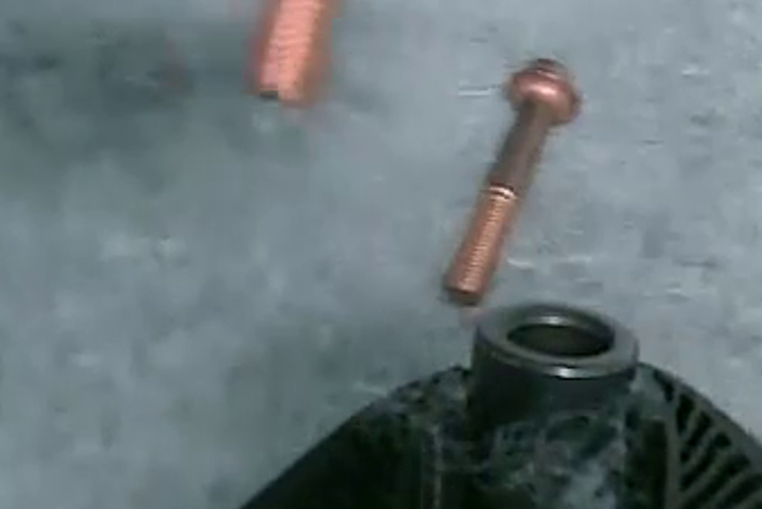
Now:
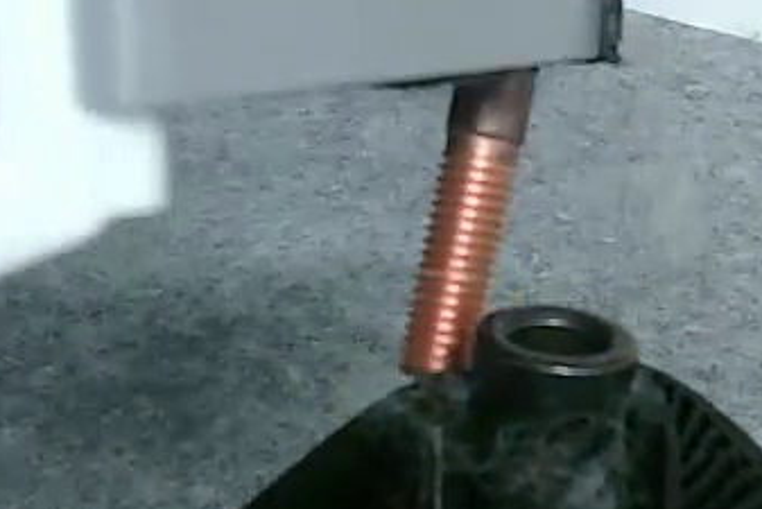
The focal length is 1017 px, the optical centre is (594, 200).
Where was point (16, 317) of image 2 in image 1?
out of view
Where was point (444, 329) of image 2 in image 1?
moved
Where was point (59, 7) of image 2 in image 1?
out of view
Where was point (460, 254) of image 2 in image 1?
moved
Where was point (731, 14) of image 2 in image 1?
out of view
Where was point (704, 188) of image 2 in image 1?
out of view
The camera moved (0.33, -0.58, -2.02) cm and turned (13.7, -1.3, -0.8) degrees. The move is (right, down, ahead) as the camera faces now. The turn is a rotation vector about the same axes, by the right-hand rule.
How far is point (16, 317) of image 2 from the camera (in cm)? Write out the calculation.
In image 1: out of view, so can't triangulate
Depth by eye ≈ 31.3 cm
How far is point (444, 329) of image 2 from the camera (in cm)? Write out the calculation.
In image 1: it moved, so can't triangulate
Depth by eye ≈ 11.8 cm
